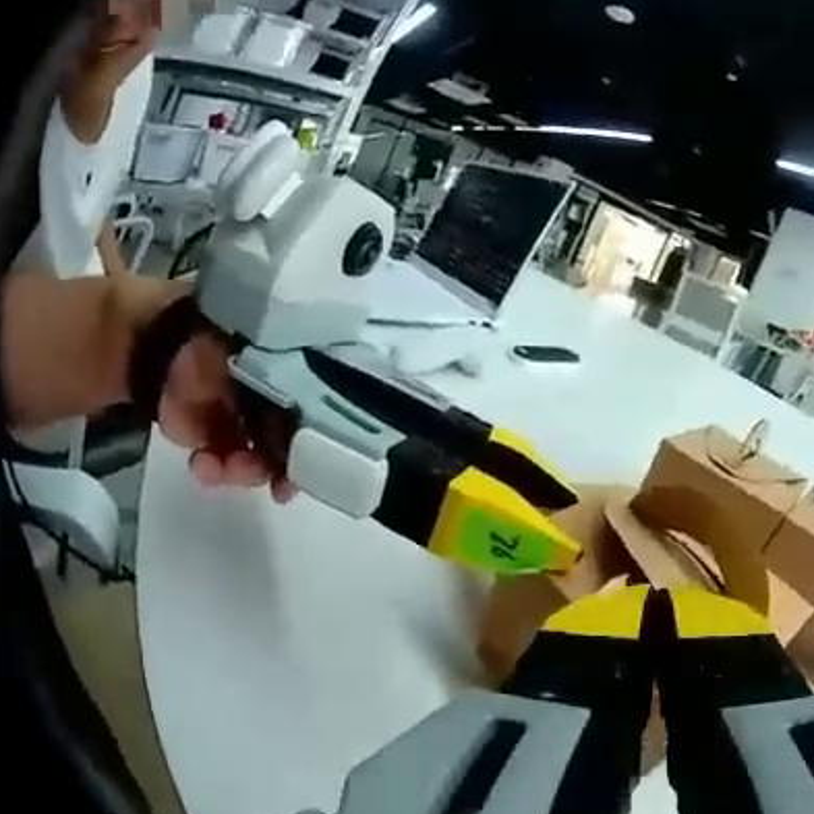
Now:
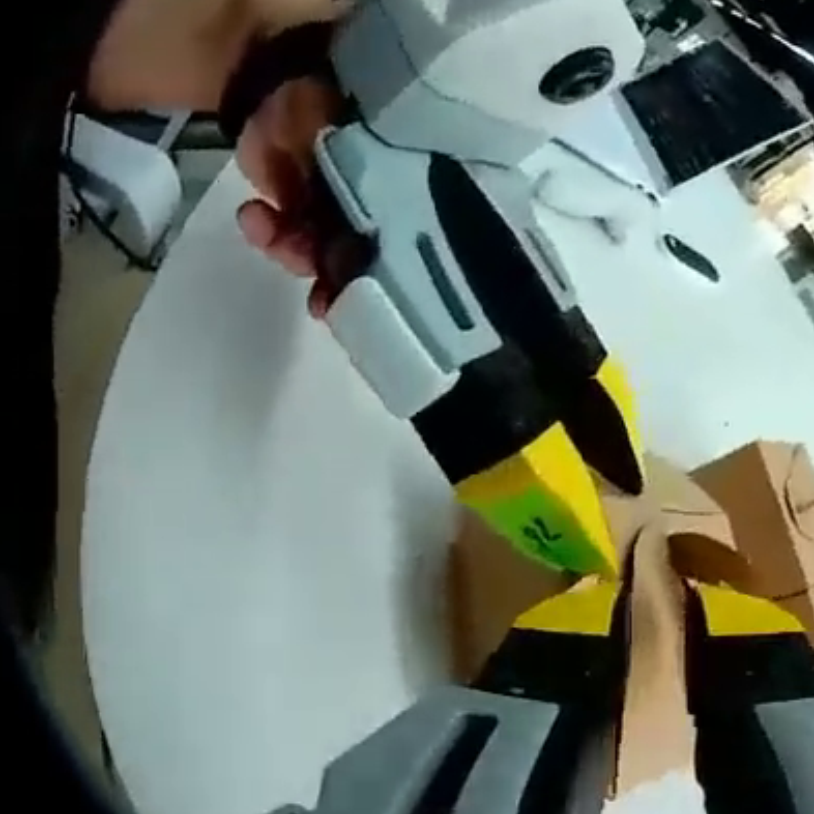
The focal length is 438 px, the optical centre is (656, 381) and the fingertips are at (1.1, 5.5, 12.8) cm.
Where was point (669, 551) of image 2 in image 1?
[638, 517]
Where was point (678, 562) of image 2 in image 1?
[652, 523]
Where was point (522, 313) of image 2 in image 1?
[414, 419]
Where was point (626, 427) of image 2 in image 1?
[537, 463]
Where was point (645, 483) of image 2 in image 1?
[577, 495]
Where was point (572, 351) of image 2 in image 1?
[462, 430]
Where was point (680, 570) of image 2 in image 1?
[658, 529]
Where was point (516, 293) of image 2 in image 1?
[403, 409]
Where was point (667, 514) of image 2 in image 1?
[616, 494]
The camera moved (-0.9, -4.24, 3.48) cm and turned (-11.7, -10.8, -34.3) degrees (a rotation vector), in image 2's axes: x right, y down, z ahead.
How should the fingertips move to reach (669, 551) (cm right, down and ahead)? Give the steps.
Same point in image 1: (638, 517)
Lens distortion: small
Corrected for the turn = (638, 517) rotated by (11.7, 10.8, 34.3) degrees = (670, 419)
Parallax in y = 419 - 551 = -132 px
Pixels from centre = 419 - 381 = 38 px
Depth = (focal length × move down - pixels from centre × move ahead) / parallax = (438 × (-4.24) - 38 × 3.48) / (-132) = (-1857.12 - 132.24) / (-132) = -1989.36 / (-132) = 15.1 cm
Right of the camera ≈ 0.5 cm
Down from the camera ≈ 6.2 cm
From the fingertips = (right, down, depth) - fingertips = (0.5, 6.2, 15.1) - (1.1, 5.5, 12.8) = (-0.6, 0.7, 2.3) cm
Between the fingers? no
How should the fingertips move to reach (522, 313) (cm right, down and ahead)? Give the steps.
Same point in image 1: (414, 419)
Lens distortion: too large to triangulate
Estimated depth ≈ 13.7 cm
Right of the camera ≈ -4.4 cm
Down from the camera ≈ -2.2 cm
From the fingertips = (right, down, depth) - fingertips = (-4.4, -2.2, 13.7) - (1.1, 5.5, 12.8) = (-5.5, -7.7, 0.9) cm
Between the fingers? no
